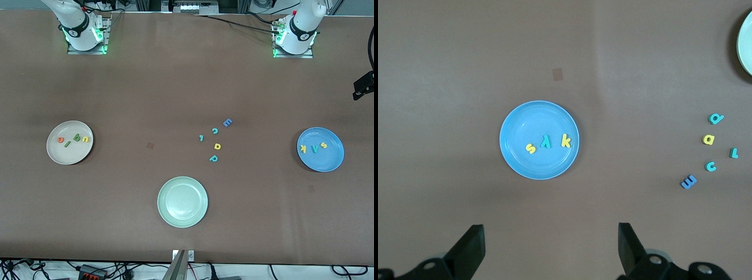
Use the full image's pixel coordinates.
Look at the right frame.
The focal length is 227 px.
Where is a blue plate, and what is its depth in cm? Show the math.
Pixel: (538, 115)
Endpoints: (526, 102), (552, 177)
Size in pixels = √((552 - 526)² + (177 - 102)²) = 79 px
Actual size ≈ 19.9 cm
Depth = focal length · actual size / size in pixels = 227 · 19.9 / 79 = 57.2 cm
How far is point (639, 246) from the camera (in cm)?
11.7
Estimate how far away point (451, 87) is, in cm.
56.9
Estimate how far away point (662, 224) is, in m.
0.610
